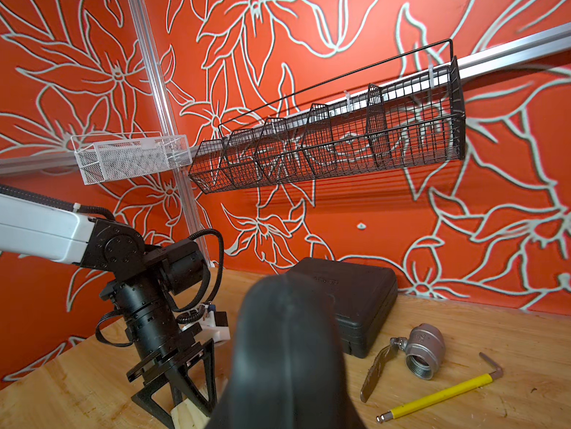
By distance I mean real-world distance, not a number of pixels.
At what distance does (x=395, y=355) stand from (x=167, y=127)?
2.954 ft

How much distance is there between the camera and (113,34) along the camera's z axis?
0.75 metres

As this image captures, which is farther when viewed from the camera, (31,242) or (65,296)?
(65,296)

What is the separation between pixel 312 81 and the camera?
0.55 m

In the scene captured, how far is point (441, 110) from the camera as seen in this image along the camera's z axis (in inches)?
17.25

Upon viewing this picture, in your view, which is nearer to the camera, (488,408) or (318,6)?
(488,408)

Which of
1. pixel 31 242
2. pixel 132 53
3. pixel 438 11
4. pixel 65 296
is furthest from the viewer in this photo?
pixel 132 53

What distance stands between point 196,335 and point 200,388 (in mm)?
82

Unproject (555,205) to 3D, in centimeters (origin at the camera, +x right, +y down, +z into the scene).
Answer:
(43.3, -1.3, 39.5)

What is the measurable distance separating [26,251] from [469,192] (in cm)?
66.4

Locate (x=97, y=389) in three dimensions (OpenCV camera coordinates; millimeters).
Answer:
(-345, 300, 463)

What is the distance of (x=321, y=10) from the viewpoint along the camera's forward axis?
1.643 ft

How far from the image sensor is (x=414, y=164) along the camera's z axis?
1.200ft

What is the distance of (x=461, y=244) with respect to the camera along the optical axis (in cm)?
48.3

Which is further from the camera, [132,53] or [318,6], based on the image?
[132,53]

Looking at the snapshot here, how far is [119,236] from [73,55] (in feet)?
2.18

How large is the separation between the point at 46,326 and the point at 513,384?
93.5 cm

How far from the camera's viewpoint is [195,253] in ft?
1.36

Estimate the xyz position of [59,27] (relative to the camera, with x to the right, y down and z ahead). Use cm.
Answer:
(-60.1, -46.3, 64.1)

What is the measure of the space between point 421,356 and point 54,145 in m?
0.91

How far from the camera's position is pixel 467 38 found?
392 millimetres

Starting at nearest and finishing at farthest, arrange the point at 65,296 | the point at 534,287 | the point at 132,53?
the point at 534,287, the point at 65,296, the point at 132,53

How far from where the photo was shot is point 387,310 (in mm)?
472
